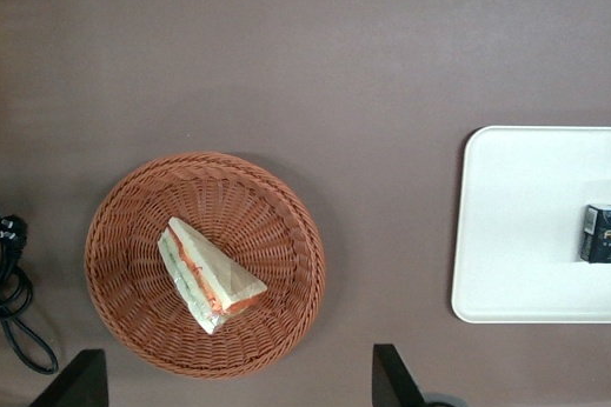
The true width of the basket at [120, 301] is 29.0 cm.
In camera coordinates, the basket at [120, 301] has a depth of 58.2 cm.
In this image, the depth of the tray at [507, 219] is roughly 59.0 cm.
Looking through the camera, the small black box at [609, 234] is about 56.5 cm away.
